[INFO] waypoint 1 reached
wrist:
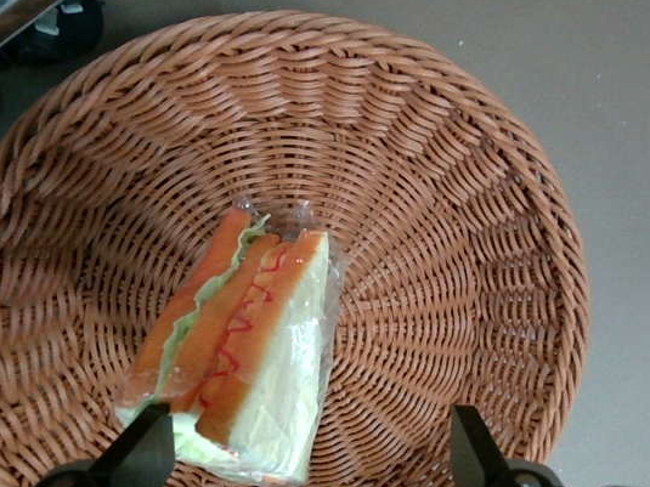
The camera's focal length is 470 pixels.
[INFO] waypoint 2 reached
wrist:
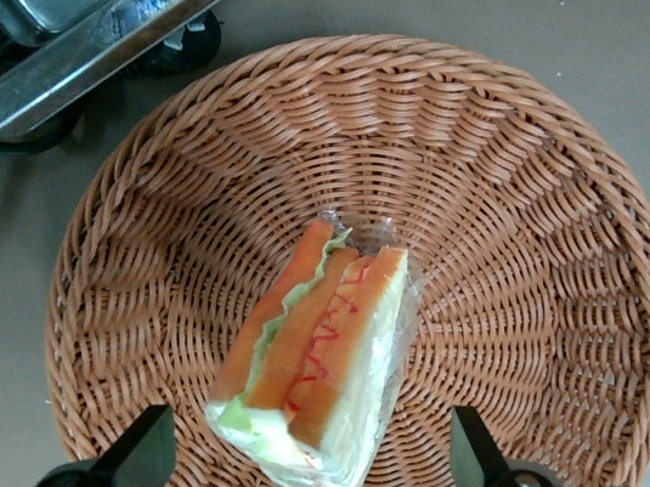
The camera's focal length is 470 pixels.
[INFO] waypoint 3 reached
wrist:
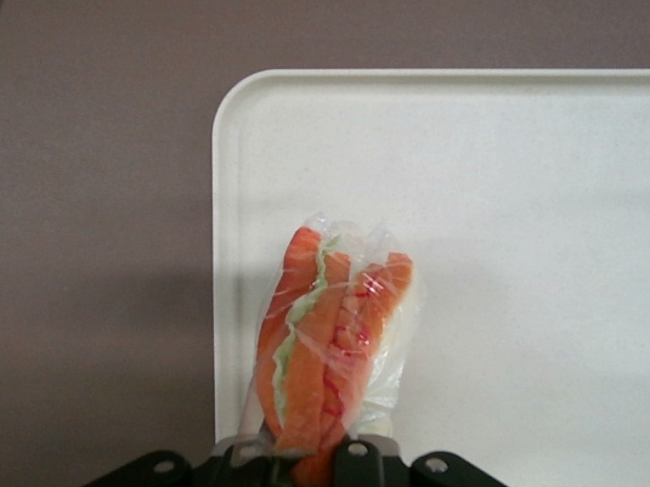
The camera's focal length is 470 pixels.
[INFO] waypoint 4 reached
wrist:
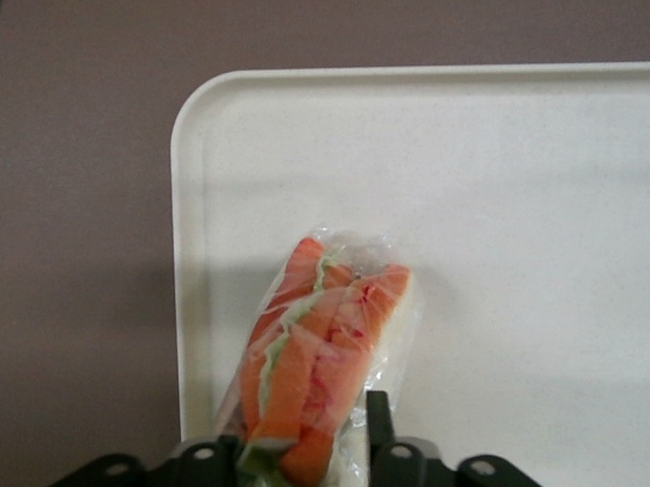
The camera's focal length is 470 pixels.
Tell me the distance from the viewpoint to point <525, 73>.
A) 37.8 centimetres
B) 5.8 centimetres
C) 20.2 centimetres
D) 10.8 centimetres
C) 20.2 centimetres
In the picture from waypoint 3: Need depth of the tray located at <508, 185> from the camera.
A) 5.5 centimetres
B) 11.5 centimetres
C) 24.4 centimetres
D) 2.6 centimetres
C) 24.4 centimetres
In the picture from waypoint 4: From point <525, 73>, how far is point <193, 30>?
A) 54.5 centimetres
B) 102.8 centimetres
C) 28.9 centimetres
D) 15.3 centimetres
D) 15.3 centimetres
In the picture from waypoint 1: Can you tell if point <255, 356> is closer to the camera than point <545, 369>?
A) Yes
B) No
A) Yes
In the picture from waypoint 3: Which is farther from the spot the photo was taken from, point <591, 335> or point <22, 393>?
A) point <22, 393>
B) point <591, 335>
A) point <22, 393>
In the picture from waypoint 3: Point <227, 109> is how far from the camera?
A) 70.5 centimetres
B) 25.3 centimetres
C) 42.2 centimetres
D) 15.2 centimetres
B) 25.3 centimetres
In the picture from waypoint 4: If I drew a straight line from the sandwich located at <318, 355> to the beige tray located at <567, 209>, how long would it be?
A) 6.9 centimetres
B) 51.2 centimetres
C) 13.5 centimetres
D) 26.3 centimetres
C) 13.5 centimetres
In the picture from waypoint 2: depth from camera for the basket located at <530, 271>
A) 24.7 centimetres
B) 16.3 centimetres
A) 24.7 centimetres
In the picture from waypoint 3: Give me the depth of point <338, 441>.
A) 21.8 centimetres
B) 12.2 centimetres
B) 12.2 centimetres
